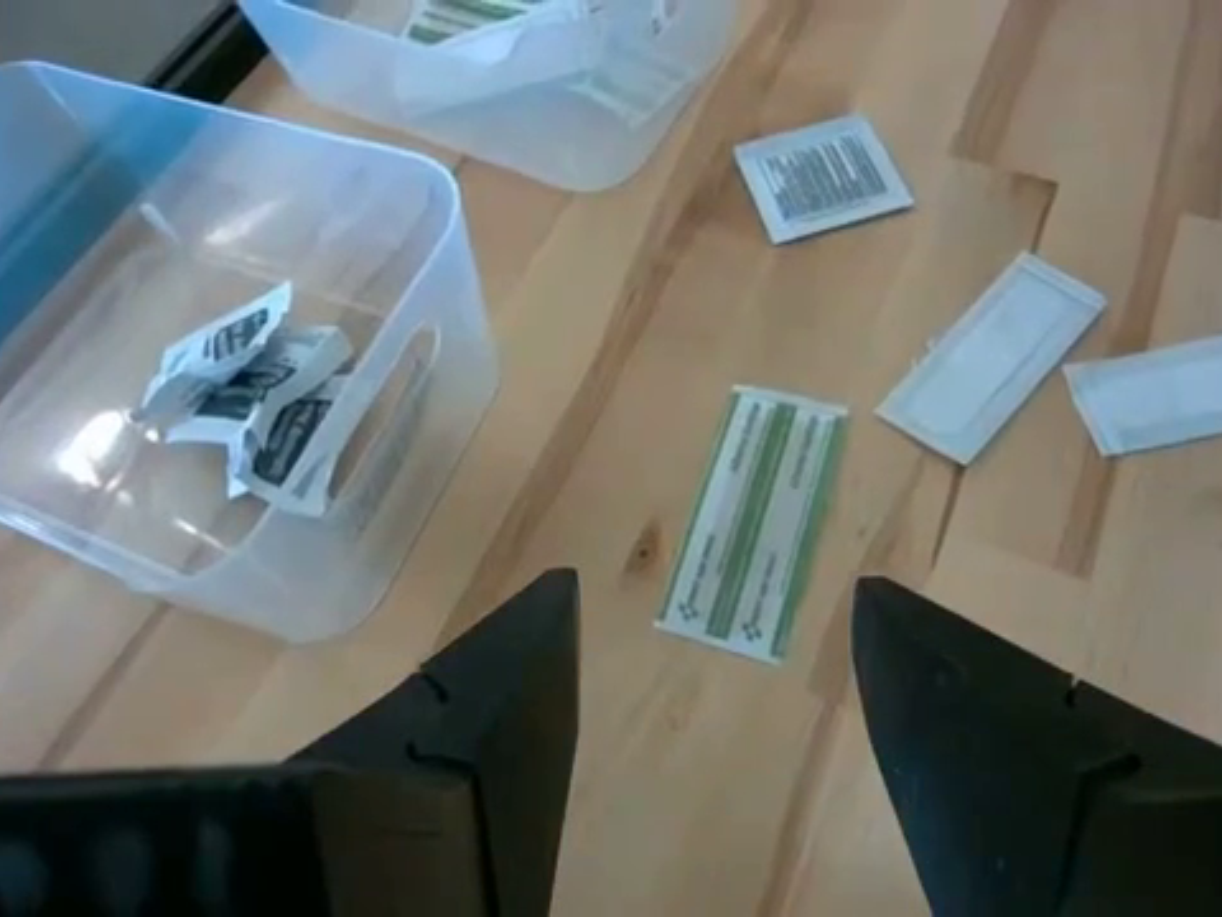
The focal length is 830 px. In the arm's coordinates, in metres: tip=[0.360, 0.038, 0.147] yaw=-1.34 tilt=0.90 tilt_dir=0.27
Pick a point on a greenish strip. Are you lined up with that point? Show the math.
Greenish strip: at (754, 500)
Going straight down, the gripper lands at: (714, 794)
Offset right in the image ~ 0.015 m
Offset up in the image ~ 0.088 m
Image right, in the arm's axes = (cos(yaw), sin(yaw)) = (cos(-1.34), sin(-1.34)) = (0.229, -0.973)
Image up, in the arm's axes = (-sin(yaw), cos(yaw)) = (0.973, 0.229)
Move = offset right * image right + offset up * image up = 0.015 * (0.229, -0.973) + 0.088 * (0.973, 0.229) = (0.089, 0.006) m
Goal = tip + move = (0.360, 0.038) + (0.089, 0.006) = (0.449, 0.044) m
Length of the move = sqrt(0.089**2 + 0.006**2) = 0.089 m
Lined up (within 0.02 m)? 0.089 >= 0.02, so no
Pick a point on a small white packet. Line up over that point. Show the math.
Small white packet: at (953, 403)
Going straight down, the gripper lands at: (714, 794)
Offset right in the image ~ 0.083 m
Offset up in the image ~ 0.119 m
Image right, in the arm's axes = (cos(yaw), sin(yaw)) = (cos(-1.34), sin(-1.34)) = (0.229, -0.973)
Image up, in the arm's axes = (-sin(yaw), cos(yaw)) = (0.973, 0.229)
Move = offset right * image right + offset up * image up = 0.083 * (0.229, -0.973) + 0.119 * (0.973, 0.229) = (0.135, -0.054) m
Goal = tip + move = (0.360, 0.038) + (0.135, -0.054) = (0.495, -0.016) m
Length of the move = sqrt(0.135**2 + (-0.054)**2) = 0.145 m
Already lined up (within 0.02 m)? 0.145 >= 0.02, so no
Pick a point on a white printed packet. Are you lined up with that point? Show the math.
White printed packet: at (212, 355)
Going straight down, the gripper lands at: (714, 794)
Offset right in the image ~ -0.168 m
Offset up in the image ~ 0.138 m
Image right, in the arm's axes = (cos(yaw), sin(yaw)) = (cos(-1.34), sin(-1.34)) = (0.229, -0.973)
Image up, in the arm's axes = (-sin(yaw), cos(yaw)) = (0.973, 0.229)
Move = offset right * image right + offset up * image up = -0.168 * (0.229, -0.973) + 0.138 * (0.973, 0.229) = (0.096, 0.195) m
Goal = tip + move = (0.360, 0.038) + (0.096, 0.195) = (0.456, 0.233) m
Length of the move = sqrt(0.096**2 + 0.195**2) = 0.217 m
Lined up (within 0.02 m)? 0.217 >= 0.02, so no
